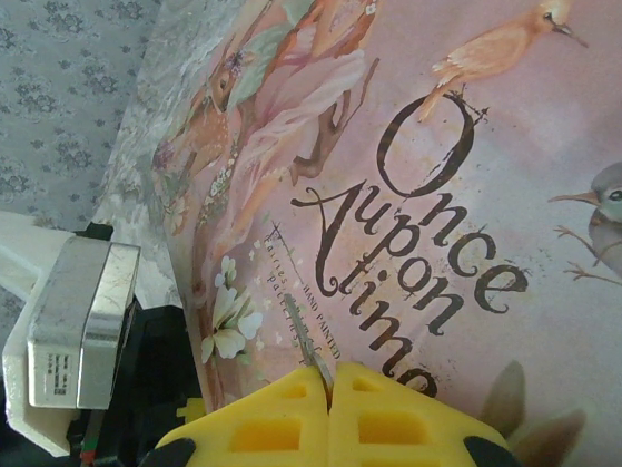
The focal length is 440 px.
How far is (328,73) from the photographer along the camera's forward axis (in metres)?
0.155

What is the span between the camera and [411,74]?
0.125m

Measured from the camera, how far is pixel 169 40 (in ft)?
1.724

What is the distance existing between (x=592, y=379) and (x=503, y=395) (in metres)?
0.016

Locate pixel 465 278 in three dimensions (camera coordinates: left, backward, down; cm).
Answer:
(-3.5, -9.6, 1.0)

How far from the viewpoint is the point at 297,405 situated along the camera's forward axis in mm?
75

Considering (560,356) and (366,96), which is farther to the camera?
(366,96)

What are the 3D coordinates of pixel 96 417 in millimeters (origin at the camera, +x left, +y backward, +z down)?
(70, -143, 60)

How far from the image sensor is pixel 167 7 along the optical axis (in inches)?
22.38

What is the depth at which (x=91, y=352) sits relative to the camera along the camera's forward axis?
11.5 cm

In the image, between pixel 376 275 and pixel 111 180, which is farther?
pixel 111 180

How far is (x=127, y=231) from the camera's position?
0.472 meters

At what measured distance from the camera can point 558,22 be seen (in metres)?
0.095

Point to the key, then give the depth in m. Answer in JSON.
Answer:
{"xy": [302, 337], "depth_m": 0.128}

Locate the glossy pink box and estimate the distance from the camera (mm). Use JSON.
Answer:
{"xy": [501, 125], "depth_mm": 100}

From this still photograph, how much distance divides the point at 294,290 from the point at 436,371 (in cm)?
5.5

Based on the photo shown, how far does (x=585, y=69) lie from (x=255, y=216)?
0.111 meters

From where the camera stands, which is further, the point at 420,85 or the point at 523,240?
the point at 420,85

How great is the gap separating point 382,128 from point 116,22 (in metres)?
0.611
